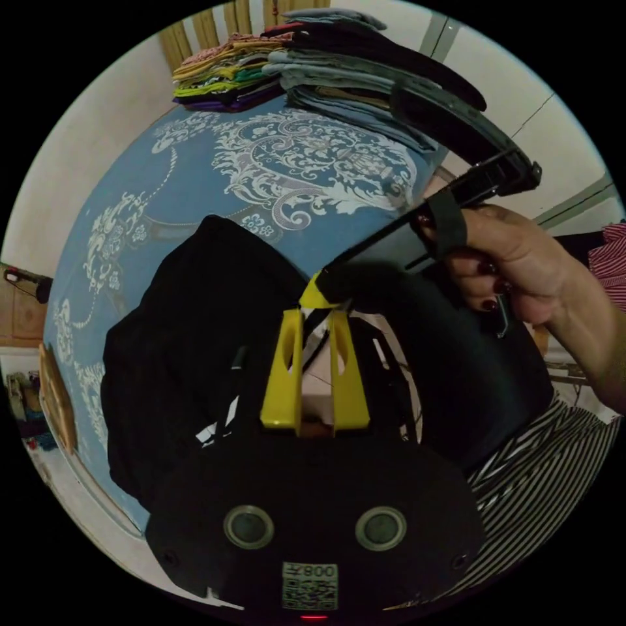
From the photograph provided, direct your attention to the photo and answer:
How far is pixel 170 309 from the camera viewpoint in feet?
0.892

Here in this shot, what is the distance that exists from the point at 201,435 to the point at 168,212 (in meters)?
0.482

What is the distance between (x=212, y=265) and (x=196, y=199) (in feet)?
0.652

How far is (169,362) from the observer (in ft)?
0.873

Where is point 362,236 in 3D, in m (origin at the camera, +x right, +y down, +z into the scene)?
(0.082, -0.151, 0.302)

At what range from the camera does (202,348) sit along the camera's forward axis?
0.272 meters

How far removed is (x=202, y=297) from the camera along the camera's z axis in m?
0.278

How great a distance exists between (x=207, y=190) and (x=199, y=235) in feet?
0.478

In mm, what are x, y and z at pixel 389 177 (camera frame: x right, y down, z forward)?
(163, -317, 314)

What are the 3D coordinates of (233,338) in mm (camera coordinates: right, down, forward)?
(-132, 28, 276)

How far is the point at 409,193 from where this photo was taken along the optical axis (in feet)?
1.058

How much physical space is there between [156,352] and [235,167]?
43.4 cm

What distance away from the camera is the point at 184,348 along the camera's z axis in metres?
0.271

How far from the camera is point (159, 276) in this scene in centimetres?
27.1

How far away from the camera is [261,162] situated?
0.313 m

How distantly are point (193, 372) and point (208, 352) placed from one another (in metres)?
0.050

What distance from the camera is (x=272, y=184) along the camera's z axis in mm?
309

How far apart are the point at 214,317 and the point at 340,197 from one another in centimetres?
31.8
